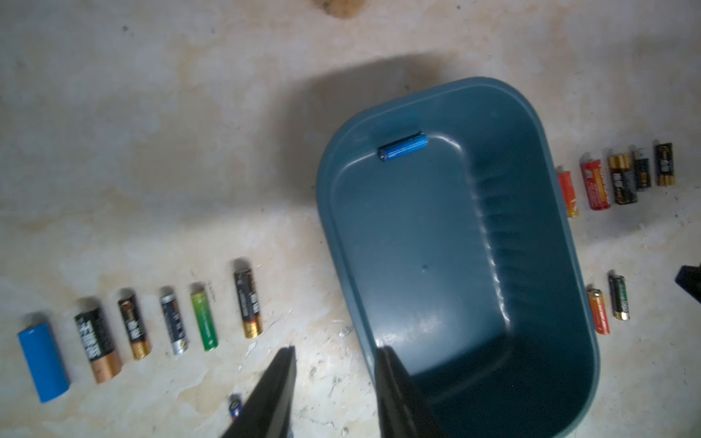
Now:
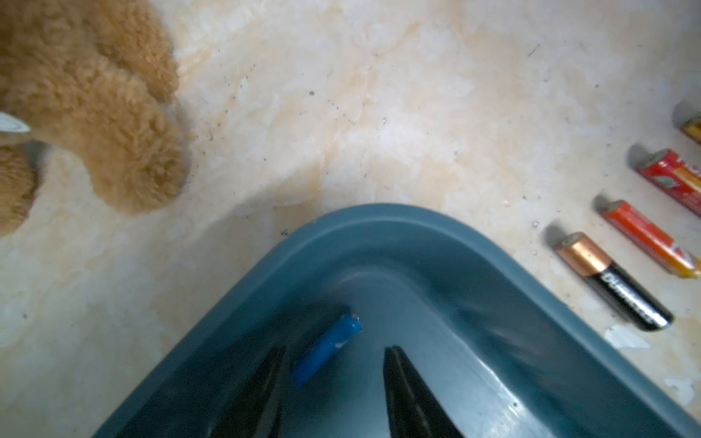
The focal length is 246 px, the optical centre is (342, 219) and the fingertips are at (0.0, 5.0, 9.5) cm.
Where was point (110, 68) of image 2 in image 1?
out of view
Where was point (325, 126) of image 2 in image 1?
[457, 36]
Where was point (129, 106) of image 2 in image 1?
out of view
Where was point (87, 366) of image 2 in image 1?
[255, 93]
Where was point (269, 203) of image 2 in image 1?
[405, 62]
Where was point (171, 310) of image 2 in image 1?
[322, 91]
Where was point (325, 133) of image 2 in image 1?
[455, 40]
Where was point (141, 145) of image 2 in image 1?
out of view
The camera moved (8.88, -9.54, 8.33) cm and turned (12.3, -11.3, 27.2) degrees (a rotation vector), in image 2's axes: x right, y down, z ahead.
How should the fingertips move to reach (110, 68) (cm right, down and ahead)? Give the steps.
Match in image 1: out of view, so can't triangulate
Depth by eye ~ 12.8 cm
Right of the camera ~ -12.1 cm
Down from the camera ~ -7.4 cm
From the fingertips = (right, down, depth) - fingertips = (-12.1, -7.4, 12.8) - (0.0, 5.0, 9.5) = (-12.1, -12.4, 3.3) cm
Would the fingertips close on that exact spot? no
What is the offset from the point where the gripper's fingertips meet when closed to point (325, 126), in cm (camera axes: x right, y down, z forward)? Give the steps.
Match in image 1: (457, 36)
Lens distortion: small, but non-square pixels can throw off triangulation
Depth by eye ~ 15.8 cm
Right of the camera ~ -1.1 cm
Down from the camera ~ -5.6 cm
From the fingertips = (right, down, depth) - fingertips = (-1.1, -5.6, 15.8) - (0.0, 5.0, 9.5) = (-1.1, -10.6, 6.3) cm
Would the fingertips close on that exact spot? no
